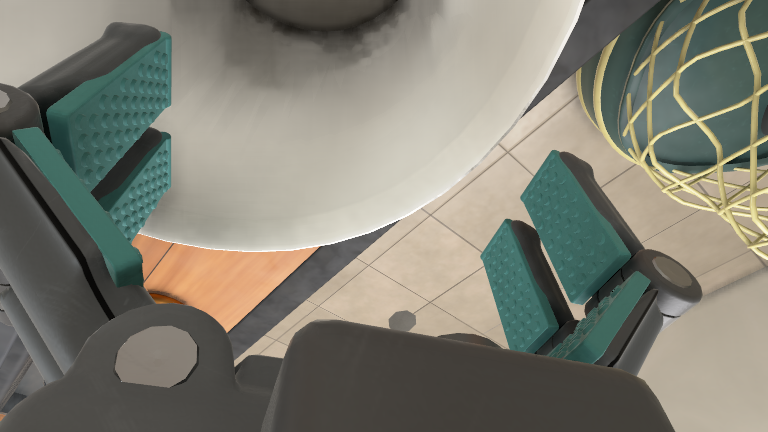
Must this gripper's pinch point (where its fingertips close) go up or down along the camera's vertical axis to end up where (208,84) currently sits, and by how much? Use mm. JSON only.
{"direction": "up", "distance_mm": 48}

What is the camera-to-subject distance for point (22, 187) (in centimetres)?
6.0

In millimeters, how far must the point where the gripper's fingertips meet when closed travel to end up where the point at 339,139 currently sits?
45

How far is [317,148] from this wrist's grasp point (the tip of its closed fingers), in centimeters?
4.6

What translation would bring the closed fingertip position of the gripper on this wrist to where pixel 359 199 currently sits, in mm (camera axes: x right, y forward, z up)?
(0, 11, -10)

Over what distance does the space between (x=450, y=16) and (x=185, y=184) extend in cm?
12.3

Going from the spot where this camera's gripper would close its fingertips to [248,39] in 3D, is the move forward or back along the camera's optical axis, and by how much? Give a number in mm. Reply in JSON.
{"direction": "forward", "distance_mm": 123}

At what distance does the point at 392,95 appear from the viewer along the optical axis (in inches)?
7.11

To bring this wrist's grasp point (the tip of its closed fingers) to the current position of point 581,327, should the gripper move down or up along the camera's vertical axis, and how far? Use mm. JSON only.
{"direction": "down", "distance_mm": 39}

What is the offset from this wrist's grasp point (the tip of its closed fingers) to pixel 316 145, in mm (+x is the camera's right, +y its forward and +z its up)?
(-20, 42, 14)

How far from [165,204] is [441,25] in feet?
0.43

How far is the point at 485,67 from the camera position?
126 mm

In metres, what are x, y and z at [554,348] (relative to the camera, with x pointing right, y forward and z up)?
(0.046, 0.113, -0.036)

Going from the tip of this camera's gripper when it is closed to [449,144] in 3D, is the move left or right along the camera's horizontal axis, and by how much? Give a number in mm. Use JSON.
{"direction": "right", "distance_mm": 29}

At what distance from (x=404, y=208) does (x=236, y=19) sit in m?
0.20

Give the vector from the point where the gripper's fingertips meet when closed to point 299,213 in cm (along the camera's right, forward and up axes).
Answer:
(-2.2, 1.5, -1.5)

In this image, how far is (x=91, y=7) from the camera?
6.65 inches

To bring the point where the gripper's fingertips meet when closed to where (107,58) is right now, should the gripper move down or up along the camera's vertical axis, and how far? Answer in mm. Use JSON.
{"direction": "up", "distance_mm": 17}

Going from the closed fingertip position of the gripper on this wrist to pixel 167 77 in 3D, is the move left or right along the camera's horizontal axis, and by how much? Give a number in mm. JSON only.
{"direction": "left", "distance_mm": 48}

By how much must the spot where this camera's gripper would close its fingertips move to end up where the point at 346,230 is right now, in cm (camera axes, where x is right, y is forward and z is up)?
(-0.4, 0.7, -2.1)
